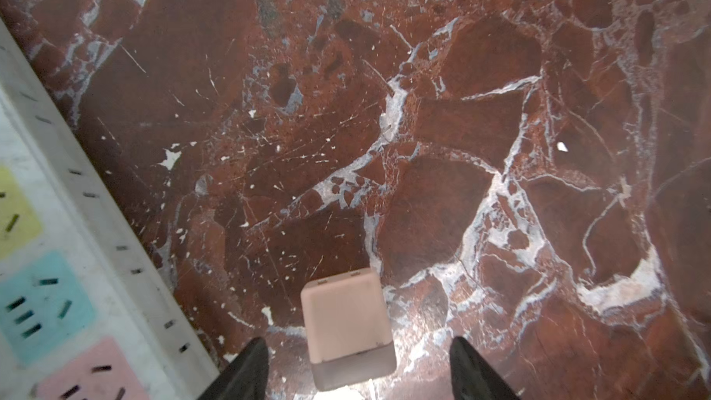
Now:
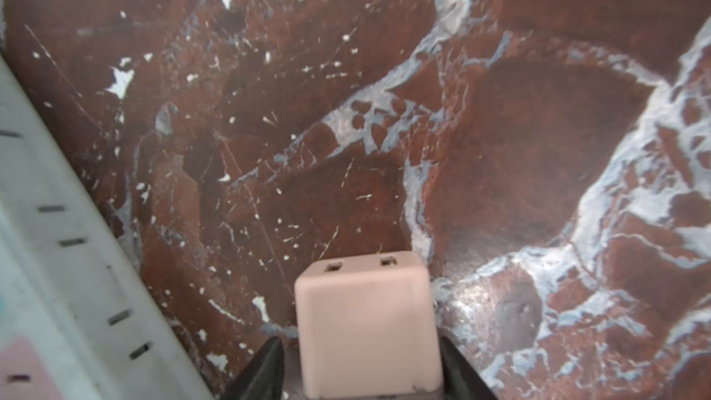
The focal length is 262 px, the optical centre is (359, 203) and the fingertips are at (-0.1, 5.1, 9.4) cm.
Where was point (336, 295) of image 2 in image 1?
[327, 295]
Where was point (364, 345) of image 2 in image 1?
[345, 323]
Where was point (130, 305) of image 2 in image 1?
[174, 316]
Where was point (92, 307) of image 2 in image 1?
[155, 316]
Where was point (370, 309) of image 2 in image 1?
[348, 301]
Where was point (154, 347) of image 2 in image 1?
[190, 347]
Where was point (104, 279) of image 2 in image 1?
[157, 297]
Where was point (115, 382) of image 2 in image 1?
[174, 365]
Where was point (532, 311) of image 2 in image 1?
[442, 303]
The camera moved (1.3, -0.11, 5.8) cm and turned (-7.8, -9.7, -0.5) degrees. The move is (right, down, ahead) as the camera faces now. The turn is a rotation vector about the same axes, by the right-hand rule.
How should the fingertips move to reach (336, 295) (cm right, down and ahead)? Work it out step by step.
In image 1: (327, 295)
Lens distortion: small, but non-square pixels can throw off triangulation
Depth ~ 7.6 cm
Right of the camera ~ -0.7 cm
Down from the camera ~ 2.5 cm
From the fingertips = (right, down, depth) - fingertips = (-0.7, 2.5, 7.6) - (-0.1, 5.1, 9.4) = (-0.6, -2.6, -1.8) cm
Between the fingers? no
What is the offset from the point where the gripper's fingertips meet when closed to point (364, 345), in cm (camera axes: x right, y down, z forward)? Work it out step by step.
In image 1: (345, 323)
Lens distortion: small
Corrected for the turn = (345, 323) rotated by (7.8, 9.7, 0.5) degrees = (388, 283)
Disparity in y = 283 - 345 = -62 px
Pixels from centre = 283 - 203 = 80 px
Depth = (focal length * move down - pixels from centre * move ahead) / disparity = (262 * (-0.11) - 80 * 5.8) / (-62) = (-28.82 - 464) / (-62) = -492.82 / (-62) = 7.9 cm
Right of the camera ~ 0.1 cm
Down from the camera ~ 4.0 cm
From the fingertips = (right, down, depth) - fingertips = (0.1, 4.0, 7.9) - (-0.1, 5.1, 9.4) = (0.2, -1.1, -1.5) cm
Between the fingers? maybe
